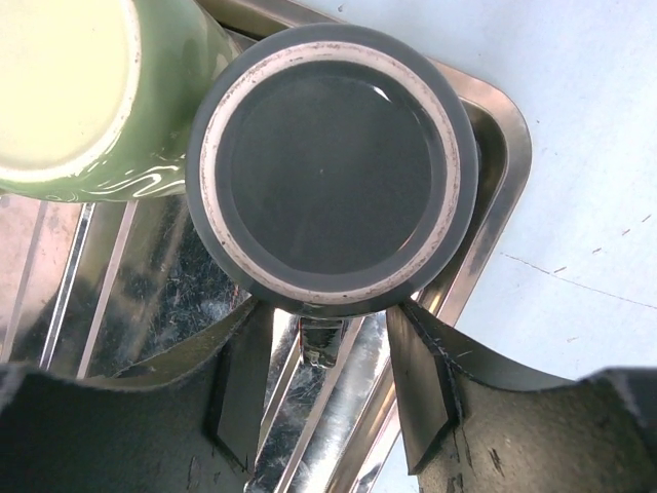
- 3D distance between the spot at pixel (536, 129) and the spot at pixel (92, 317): 9.8 inches
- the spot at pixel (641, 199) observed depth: 7.4 inches
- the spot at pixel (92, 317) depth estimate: 8.6 inches
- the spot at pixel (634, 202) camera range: 7.4 inches
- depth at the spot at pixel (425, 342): 3.6 inches
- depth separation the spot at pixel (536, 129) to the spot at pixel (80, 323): 1.3 inches
